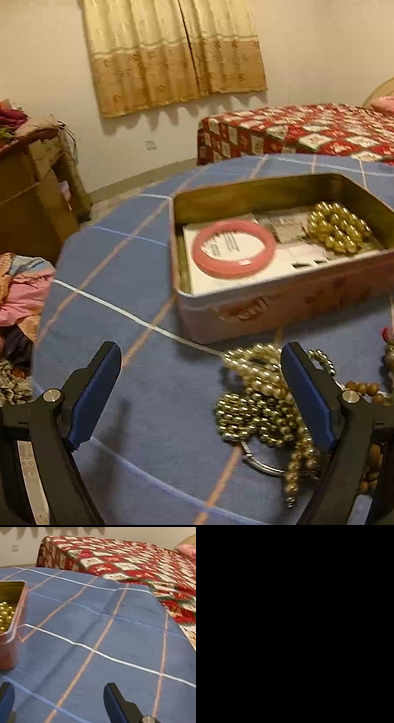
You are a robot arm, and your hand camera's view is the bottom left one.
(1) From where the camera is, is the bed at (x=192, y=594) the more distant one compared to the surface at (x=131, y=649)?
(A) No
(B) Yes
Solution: B
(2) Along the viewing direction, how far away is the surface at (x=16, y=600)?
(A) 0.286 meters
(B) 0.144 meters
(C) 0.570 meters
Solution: A
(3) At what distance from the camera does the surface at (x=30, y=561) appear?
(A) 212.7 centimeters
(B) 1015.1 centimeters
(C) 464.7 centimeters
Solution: A
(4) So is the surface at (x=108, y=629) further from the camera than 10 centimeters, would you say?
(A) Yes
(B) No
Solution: A
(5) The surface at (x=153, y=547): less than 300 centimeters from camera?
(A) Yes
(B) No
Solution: A
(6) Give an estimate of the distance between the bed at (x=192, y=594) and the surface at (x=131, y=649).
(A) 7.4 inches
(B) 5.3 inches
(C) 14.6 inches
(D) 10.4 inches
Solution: C
